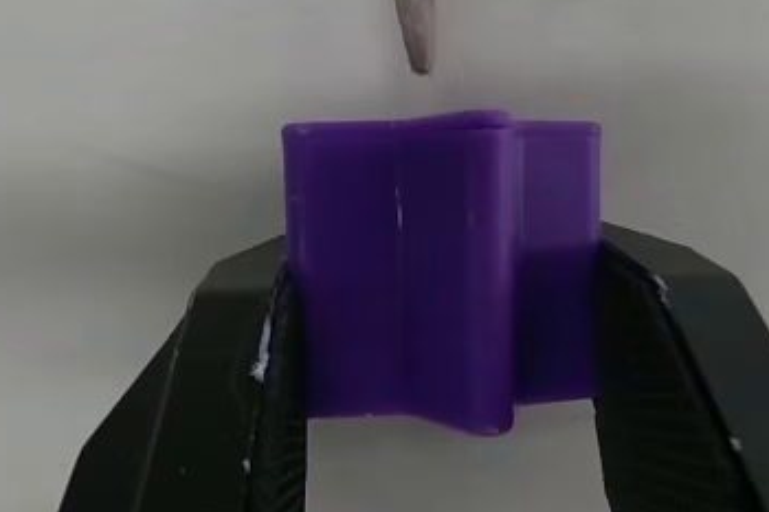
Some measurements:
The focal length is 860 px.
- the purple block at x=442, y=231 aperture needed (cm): 3.0
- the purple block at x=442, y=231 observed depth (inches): 3.2
